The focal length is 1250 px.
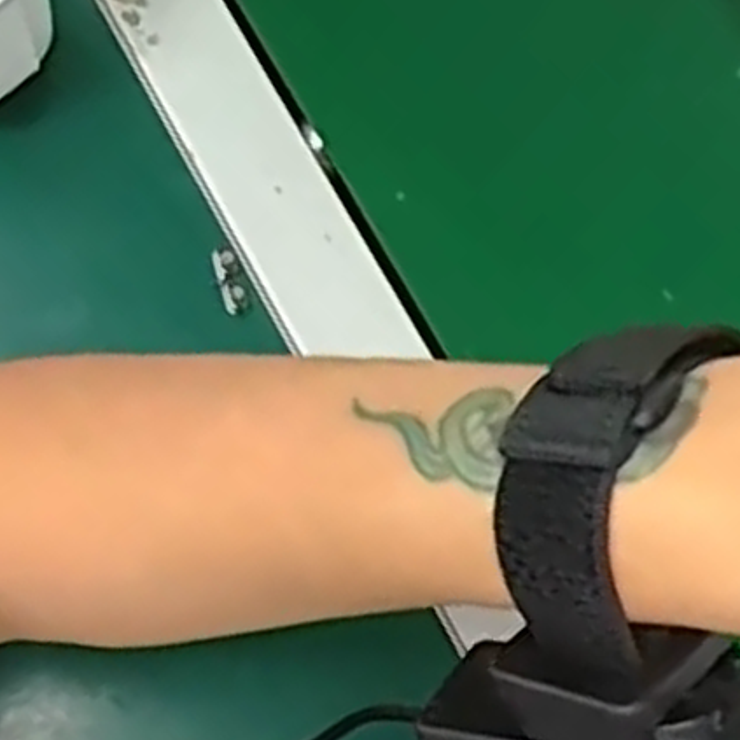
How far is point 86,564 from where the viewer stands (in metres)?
0.282

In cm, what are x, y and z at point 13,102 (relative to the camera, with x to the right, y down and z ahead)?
(-12.4, -9.3, 43.2)

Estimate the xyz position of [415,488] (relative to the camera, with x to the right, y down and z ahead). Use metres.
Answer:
(0.008, 0.023, 0.236)

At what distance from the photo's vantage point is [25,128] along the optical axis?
444mm

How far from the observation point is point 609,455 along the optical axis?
212mm

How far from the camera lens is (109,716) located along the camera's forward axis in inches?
14.60

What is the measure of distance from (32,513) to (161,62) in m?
0.230

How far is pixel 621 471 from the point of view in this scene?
0.700 ft

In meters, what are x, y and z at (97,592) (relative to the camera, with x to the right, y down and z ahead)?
(-0.065, 0.053, 0.291)

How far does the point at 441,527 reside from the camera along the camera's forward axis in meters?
0.237

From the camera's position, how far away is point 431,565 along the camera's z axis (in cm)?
24.5

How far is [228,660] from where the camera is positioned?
0.379 metres

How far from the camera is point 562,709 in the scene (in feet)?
0.751
